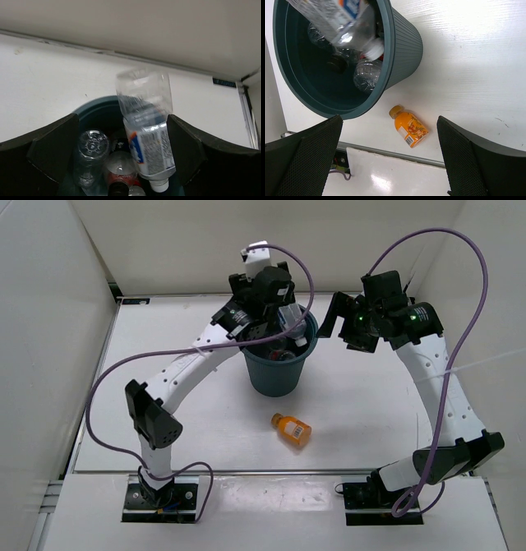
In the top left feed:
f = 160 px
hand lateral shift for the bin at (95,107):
Left by 1.8 inches
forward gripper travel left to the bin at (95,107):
2.8 inches
